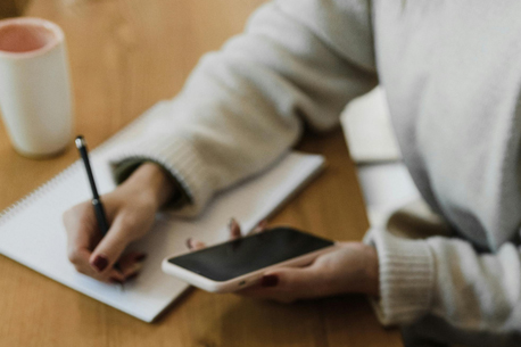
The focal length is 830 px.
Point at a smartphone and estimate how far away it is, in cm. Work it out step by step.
Location: (246, 259)
Edges: (164, 271), (332, 241)
Size in pixels = √((332 - 164)² + (271 - 241)²) = 171 px
Actual size ≈ 13.6 cm
Distance from the camera = focal length × actual size / size in pixels = 830 × 13.6 / 171 = 66.0 cm
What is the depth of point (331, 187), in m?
0.81
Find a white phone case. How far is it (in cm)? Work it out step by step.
Location: (237, 280)
Edges: (164, 271), (335, 248)
Size in pixels = √((335 - 164)² + (271 - 248)²) = 173 px
Actual size ≈ 13.0 cm
Distance from the camera = focal length × actual size / size in pixels = 830 × 13.0 / 173 = 62.4 cm
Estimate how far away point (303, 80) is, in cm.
86.3
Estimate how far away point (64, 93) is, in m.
0.77
